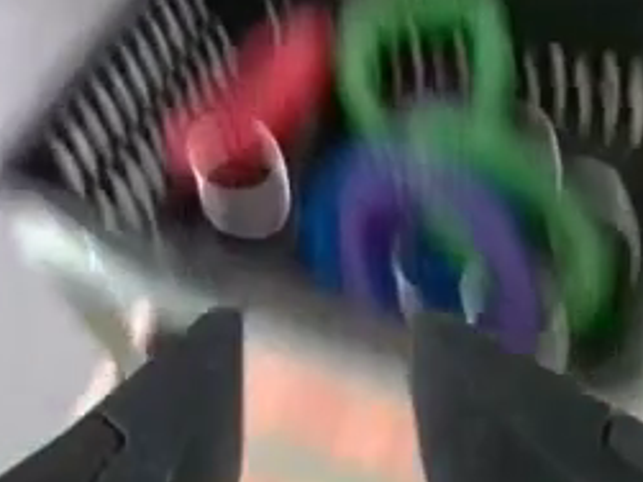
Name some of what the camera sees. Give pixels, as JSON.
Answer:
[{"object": "purple ring", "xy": [447, 232]}]

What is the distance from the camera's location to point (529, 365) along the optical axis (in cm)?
8.7

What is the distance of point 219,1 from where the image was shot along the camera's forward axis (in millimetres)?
251

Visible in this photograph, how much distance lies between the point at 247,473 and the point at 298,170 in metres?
0.18

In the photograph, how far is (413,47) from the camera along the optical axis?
8.86 inches

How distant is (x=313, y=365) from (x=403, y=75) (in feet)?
0.27

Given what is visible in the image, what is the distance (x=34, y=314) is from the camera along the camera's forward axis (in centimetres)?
145.4

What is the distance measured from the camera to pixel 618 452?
6.9cm

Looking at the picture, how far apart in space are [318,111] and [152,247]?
0.06 metres

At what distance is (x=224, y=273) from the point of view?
0.23 metres

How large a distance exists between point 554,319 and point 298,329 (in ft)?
0.21

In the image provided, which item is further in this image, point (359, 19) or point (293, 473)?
point (293, 473)

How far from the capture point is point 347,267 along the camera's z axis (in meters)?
0.22

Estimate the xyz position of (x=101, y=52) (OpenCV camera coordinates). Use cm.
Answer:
(-6.0, -5.1, 22.0)

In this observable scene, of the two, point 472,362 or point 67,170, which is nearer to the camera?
point 472,362

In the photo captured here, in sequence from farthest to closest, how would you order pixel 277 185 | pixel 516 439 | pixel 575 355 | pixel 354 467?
1. pixel 354 467
2. pixel 277 185
3. pixel 575 355
4. pixel 516 439

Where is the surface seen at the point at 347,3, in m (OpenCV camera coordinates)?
(0.007, -0.069, 0.238)

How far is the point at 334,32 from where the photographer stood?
23.7cm
